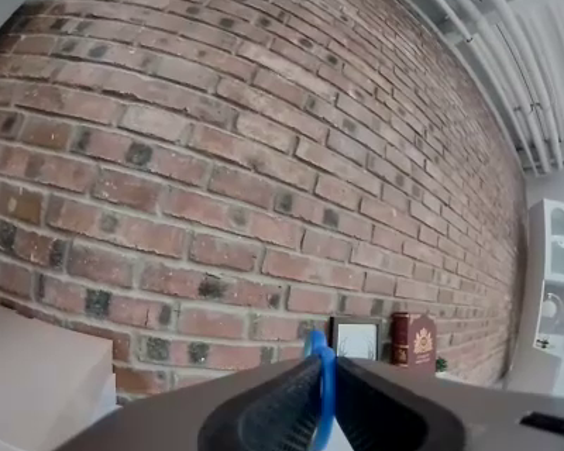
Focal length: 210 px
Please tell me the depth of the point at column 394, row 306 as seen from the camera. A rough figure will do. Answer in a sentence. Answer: It's roughly 49 centimeters from the lens.
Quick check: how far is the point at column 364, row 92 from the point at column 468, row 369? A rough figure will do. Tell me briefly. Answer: Approximately 132 centimeters.
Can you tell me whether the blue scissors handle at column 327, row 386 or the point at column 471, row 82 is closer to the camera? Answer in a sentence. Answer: It looks like the blue scissors handle at column 327, row 386 is nearer.
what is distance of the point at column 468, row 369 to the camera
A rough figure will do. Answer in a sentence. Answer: The point at column 468, row 369 sits about 66 centimeters away.
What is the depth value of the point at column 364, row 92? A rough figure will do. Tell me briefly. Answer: About 53 centimeters from the camera.
